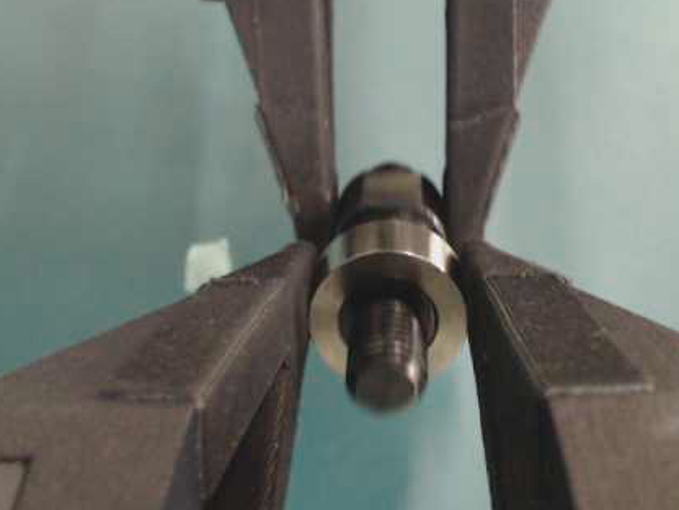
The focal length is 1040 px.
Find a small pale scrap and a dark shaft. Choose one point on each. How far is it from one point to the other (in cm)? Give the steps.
Small pale scrap: at (208, 262), depth ~ 27.6 cm
Dark shaft: at (387, 353), depth ~ 15.1 cm
Offset across the image ~ 5.2 cm
Depth offset = 27.6 - 15.1 = 12.5 cm
Total distance = sqrt(offset across the image**2 + depth offset**2) = sqrt(5.2**2 + 12.5**2) = 13.5 cm
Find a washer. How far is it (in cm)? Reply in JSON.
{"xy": [335, 306], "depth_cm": 16.3}
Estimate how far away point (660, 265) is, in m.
0.300
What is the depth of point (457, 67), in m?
0.173
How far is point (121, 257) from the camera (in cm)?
27.3
